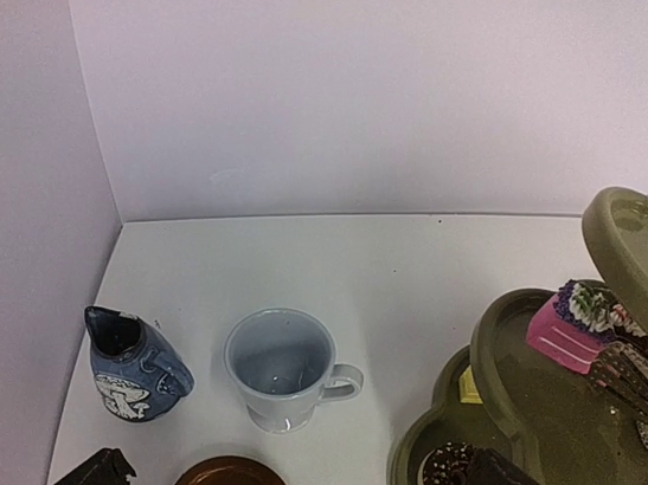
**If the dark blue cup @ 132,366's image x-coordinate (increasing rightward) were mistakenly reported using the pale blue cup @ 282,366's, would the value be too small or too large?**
Too large

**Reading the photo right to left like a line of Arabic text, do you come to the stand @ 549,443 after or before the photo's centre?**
Before

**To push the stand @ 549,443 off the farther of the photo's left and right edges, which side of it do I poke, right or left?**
Right

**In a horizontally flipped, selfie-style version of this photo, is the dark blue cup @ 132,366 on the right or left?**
Right

